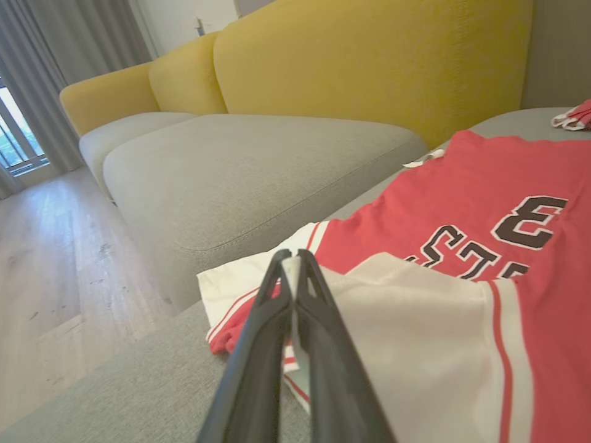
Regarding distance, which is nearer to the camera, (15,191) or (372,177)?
(372,177)

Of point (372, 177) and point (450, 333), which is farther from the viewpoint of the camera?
point (372, 177)

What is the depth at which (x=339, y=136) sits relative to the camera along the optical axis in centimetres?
61.1

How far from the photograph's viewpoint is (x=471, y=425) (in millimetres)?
114

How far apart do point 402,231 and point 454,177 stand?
0.374 feet

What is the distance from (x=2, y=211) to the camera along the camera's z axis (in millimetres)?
2166

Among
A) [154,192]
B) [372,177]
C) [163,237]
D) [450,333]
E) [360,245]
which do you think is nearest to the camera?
[450,333]

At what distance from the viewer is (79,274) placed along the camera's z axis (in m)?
1.093

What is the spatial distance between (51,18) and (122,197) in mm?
2826

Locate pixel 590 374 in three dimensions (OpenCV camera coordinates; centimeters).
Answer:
(12.7, 6.6, 12.1)

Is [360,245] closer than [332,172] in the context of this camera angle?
Yes

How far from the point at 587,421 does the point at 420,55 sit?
2.145 feet

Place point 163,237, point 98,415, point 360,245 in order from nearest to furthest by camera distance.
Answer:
point 98,415
point 360,245
point 163,237

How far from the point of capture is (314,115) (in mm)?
922

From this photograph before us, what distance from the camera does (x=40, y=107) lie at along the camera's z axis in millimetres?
2568

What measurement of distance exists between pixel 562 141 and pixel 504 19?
404mm

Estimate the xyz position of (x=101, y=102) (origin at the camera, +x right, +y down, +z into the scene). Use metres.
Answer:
(-1.360, -0.836, 2.084)

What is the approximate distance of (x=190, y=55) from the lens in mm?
1469

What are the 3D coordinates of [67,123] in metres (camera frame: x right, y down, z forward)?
(-2.101, -0.902, 2.715)

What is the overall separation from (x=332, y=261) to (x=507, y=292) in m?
0.123

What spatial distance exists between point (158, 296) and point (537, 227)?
0.908 meters

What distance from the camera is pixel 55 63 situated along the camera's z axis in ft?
8.336

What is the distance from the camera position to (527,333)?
14.0cm
